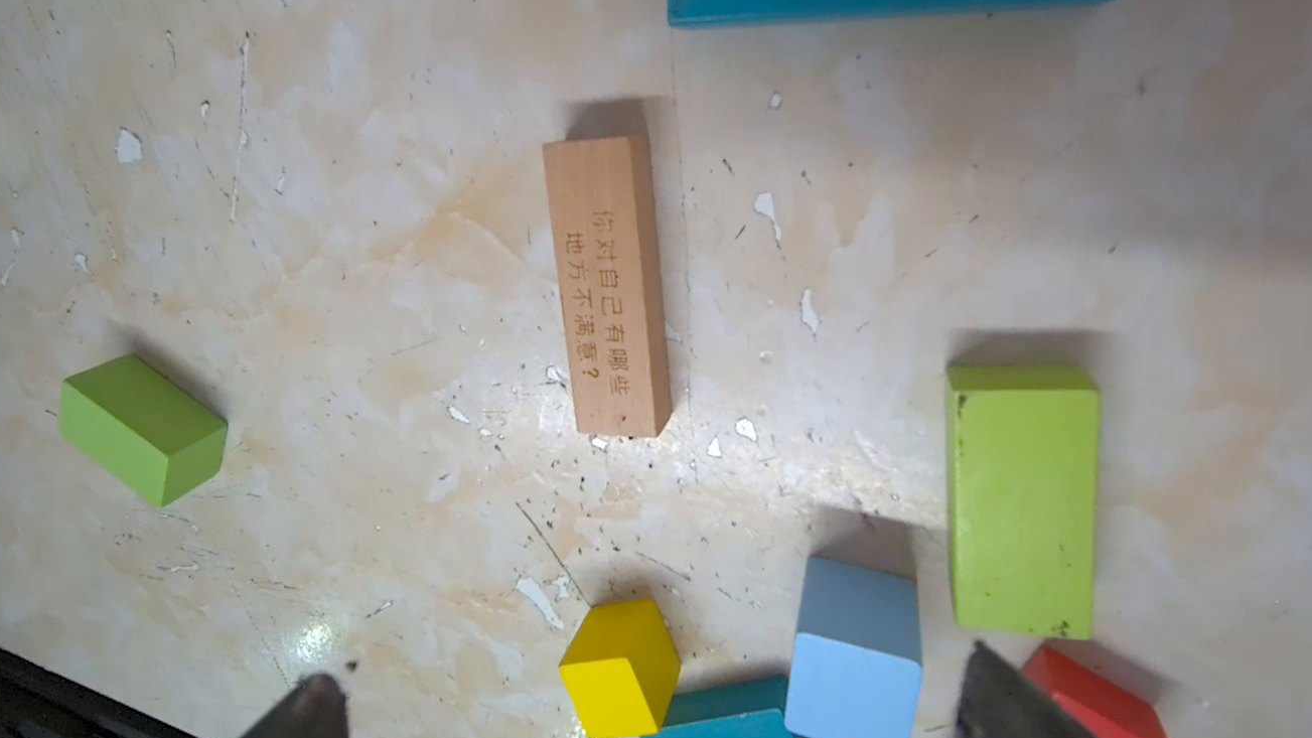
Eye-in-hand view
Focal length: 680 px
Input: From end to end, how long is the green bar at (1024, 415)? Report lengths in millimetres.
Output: around 62 mm
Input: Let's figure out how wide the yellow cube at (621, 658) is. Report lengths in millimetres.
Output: around 36 mm
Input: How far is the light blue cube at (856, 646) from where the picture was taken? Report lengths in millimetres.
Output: around 165 mm
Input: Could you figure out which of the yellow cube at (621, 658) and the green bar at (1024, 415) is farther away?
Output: the yellow cube
